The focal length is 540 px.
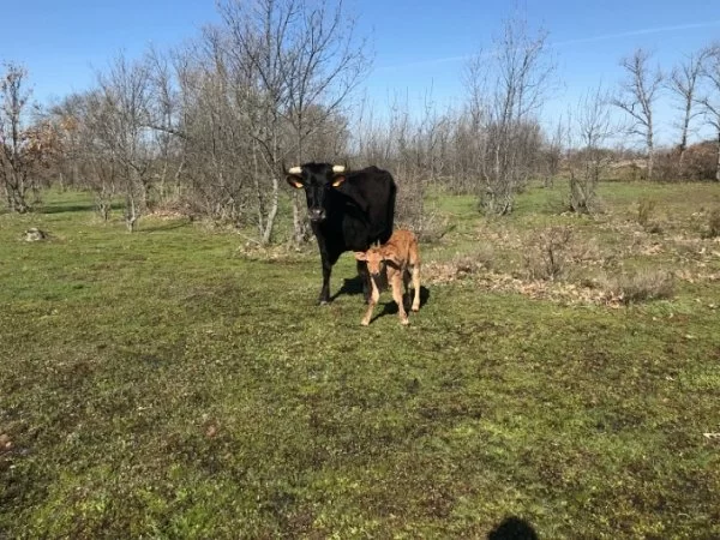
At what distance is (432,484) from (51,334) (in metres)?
6.57

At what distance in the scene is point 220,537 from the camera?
147 inches

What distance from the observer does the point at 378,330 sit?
7.88 metres

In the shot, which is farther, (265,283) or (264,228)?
(264,228)

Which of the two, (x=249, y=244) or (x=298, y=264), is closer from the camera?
(x=298, y=264)

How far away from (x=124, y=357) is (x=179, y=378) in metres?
1.25

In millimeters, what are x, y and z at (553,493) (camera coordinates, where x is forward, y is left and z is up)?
(4102, -1466, -1693)

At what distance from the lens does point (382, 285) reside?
331 inches

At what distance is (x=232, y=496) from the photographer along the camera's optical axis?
412cm

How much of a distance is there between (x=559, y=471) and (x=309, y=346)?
3.77m

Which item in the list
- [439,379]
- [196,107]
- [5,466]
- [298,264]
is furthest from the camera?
[196,107]

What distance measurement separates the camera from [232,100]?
1797cm

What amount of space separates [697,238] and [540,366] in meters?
12.4

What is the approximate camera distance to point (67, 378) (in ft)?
20.9

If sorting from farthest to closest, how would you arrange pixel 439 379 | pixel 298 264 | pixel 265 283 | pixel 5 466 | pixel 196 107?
pixel 196 107 → pixel 298 264 → pixel 265 283 → pixel 439 379 → pixel 5 466

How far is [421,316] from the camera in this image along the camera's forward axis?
337 inches

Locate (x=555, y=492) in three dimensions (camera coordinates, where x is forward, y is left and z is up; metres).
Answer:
(4.11, -1.48, -1.69)

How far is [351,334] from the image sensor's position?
7746mm

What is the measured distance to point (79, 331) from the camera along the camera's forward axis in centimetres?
822

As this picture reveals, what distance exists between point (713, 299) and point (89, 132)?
1104 inches

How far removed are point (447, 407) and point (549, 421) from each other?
977mm

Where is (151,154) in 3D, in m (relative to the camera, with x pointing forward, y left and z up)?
(28.53, 10.96, 6.09)

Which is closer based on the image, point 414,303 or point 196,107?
point 414,303
